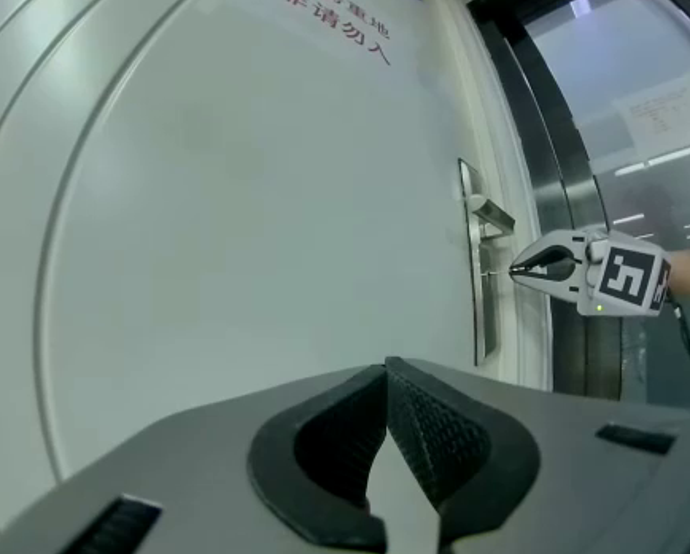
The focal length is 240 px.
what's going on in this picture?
a gripper with black fingers faces a closed door while a second gripper with a square marker on it is held near the door handle.
Find which of pixel (466, 159) and pixel (383, 462) lies farther from the camera. Reply in plain English.
Pixel (466, 159) is the farther one.
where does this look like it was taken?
it looks like an indoor spot right in front of a door, with a glass panel beside it.
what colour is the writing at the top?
the writing is red.
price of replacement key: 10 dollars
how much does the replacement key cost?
10 dollars
What distance separates the point near (482, 304) from the camera? Reply in plain English.
Looks like 32.2 cm.
